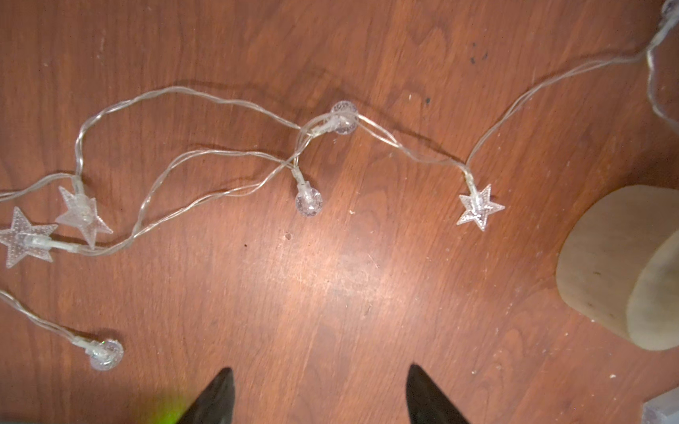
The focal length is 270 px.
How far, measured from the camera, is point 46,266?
143mm

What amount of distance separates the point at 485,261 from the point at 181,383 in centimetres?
24.0

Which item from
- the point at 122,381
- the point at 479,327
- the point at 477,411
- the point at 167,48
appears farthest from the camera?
the point at 477,411

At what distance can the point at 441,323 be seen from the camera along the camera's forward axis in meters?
0.219

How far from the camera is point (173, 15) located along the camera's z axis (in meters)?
0.127

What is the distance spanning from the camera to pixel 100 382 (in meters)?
0.168

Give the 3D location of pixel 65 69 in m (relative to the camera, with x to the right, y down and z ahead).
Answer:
(-0.131, -0.064, 0.122)

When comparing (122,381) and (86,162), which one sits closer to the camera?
(86,162)

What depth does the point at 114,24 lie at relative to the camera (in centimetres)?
12.3

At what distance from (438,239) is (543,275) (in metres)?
0.105

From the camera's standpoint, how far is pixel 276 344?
7.50 inches

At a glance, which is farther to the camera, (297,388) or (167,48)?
(297,388)

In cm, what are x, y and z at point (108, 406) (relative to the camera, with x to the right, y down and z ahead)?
(-16.3, 12.9, 17.4)

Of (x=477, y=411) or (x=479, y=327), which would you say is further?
(x=477, y=411)

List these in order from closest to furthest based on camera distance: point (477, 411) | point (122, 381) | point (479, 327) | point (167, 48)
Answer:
point (167, 48)
point (122, 381)
point (479, 327)
point (477, 411)

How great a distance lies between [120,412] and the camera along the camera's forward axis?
0.177 m

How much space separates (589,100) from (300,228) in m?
0.207

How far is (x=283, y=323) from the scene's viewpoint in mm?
187

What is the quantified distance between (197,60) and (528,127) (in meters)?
0.204

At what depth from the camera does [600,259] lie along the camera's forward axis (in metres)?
0.195

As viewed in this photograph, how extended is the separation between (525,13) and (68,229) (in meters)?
0.284

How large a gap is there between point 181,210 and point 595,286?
0.916 ft

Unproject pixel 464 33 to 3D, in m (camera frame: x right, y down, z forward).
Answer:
(0.070, -0.095, 0.161)
